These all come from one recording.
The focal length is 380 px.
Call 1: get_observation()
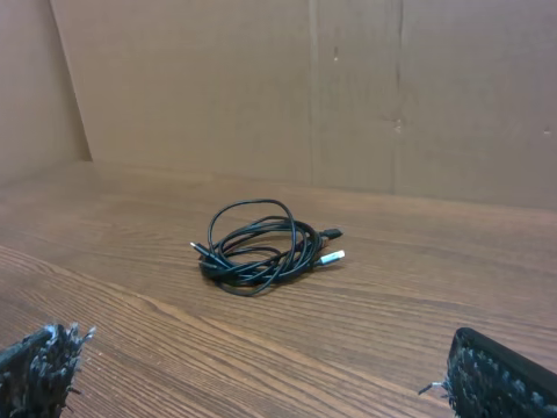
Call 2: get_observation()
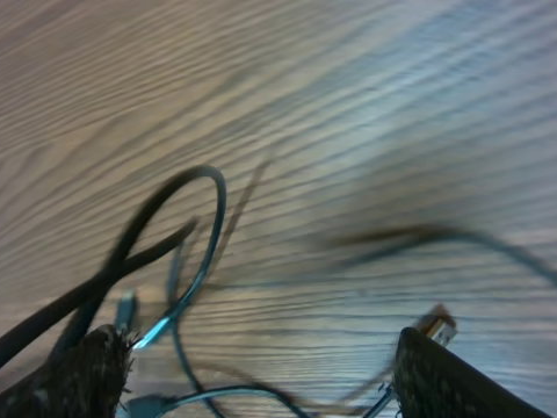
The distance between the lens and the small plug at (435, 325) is 202 millimetres.
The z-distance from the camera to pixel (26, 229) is 303 millimetres.
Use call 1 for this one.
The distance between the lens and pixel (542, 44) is 473 millimetres.
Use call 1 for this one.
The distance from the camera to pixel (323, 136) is 666 millimetres.
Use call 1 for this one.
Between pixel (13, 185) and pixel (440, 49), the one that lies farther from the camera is pixel (13, 185).
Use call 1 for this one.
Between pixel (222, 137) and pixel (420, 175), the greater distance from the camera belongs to pixel (222, 137).
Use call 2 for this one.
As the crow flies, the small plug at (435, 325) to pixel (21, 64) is 342 millimetres.
